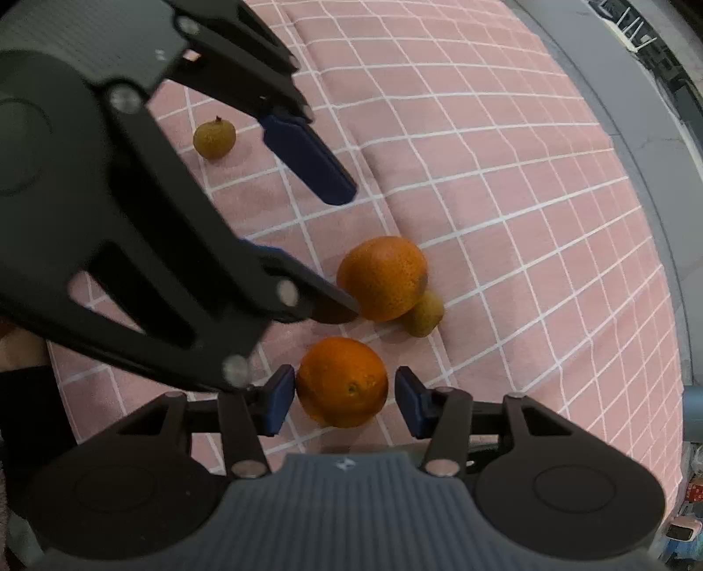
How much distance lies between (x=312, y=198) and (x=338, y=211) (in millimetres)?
17

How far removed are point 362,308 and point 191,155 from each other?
14.4 cm

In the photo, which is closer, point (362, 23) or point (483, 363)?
point (483, 363)

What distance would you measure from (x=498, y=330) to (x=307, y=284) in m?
0.148

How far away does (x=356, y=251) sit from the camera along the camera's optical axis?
15.5 cm

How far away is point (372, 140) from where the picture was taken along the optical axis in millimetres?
201

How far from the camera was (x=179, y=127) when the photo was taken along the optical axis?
0.180 meters

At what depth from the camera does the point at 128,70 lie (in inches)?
1.96

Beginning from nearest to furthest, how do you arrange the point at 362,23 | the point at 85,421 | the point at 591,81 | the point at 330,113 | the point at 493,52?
the point at 85,421, the point at 330,113, the point at 362,23, the point at 493,52, the point at 591,81

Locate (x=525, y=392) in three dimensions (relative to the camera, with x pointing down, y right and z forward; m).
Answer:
(0.064, 0.120, 0.192)

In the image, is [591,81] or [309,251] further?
[591,81]

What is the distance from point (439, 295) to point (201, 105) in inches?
8.02

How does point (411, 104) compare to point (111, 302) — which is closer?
point (111, 302)

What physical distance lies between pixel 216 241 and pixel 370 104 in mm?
195

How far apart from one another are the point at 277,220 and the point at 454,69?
21.7 centimetres

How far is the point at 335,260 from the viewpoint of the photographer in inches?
7.20

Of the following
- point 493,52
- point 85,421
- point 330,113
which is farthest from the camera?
point 493,52

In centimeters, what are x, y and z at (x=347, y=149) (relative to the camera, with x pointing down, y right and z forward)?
(-9.4, 0.0, 19.6)

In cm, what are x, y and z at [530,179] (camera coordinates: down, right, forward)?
(-9.4, 14.8, 22.5)

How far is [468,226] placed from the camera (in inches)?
8.01

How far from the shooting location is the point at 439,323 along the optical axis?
7.41 inches

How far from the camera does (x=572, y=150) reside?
247 mm

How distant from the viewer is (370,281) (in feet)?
0.483
